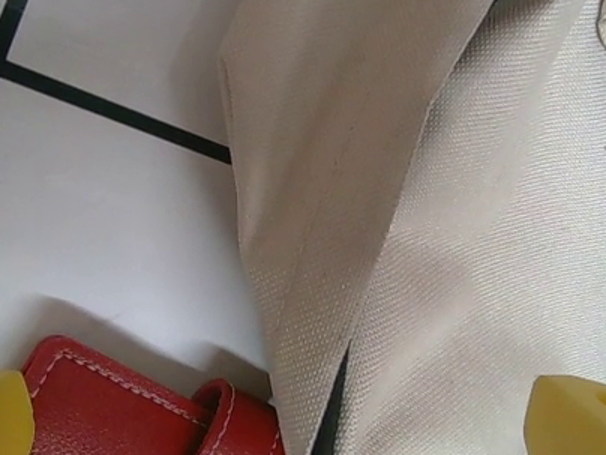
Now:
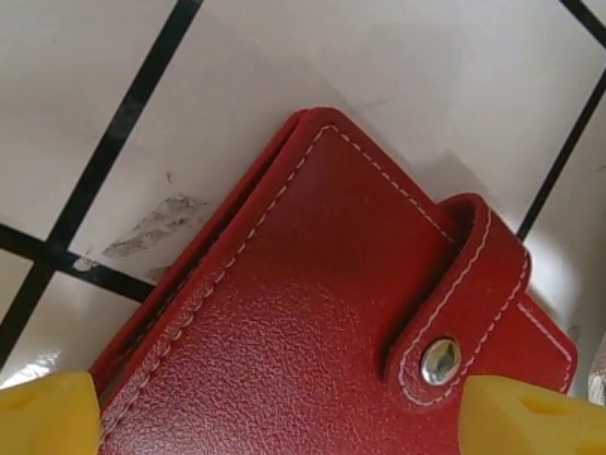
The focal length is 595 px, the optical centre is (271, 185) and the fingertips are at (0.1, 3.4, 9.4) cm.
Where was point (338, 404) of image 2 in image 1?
out of view
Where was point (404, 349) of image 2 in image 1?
out of view
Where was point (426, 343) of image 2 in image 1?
out of view
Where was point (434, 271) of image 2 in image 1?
out of view
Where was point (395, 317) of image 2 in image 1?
out of view
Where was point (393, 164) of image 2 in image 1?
[128, 374]
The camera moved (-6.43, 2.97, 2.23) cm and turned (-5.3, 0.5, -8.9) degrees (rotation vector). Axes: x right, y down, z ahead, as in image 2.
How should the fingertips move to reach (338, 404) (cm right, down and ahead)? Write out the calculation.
In image 1: out of view, so can't triangulate
Depth by eye: about 11.6 cm
Right of the camera = (x - centre x) * depth / focal length = (338 - 271) * 11.6 / 595 = 1.3 cm
Down from the camera = (y - centre y) * depth / focal length = (404 - 185) * 11.6 / 595 = 4.3 cm
From the fingertips = (right, down, depth) - fingertips = (1.3, 4.3, 11.6) - (0.1, 3.4, 9.4) = (1.2, 0.9, 2.2) cm
Is that point where the fingertips would close? no
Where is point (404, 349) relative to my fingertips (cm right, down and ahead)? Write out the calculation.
In image 1: out of view, so can't triangulate
Depth by eye: about 11.6 cm
Right of the camera = (x - centre x) * depth / focal length = (404 - 271) * 11.6 / 595 = 2.6 cm
Down from the camera = (y - centre y) * depth / focal length = (349 - 185) * 11.6 / 595 = 3.2 cm
From the fingertips = (right, down, depth) - fingertips = (2.6, 3.2, 11.6) - (0.1, 3.4, 9.4) = (2.5, -0.2, 2.2) cm
Is that point where the fingertips would close? no
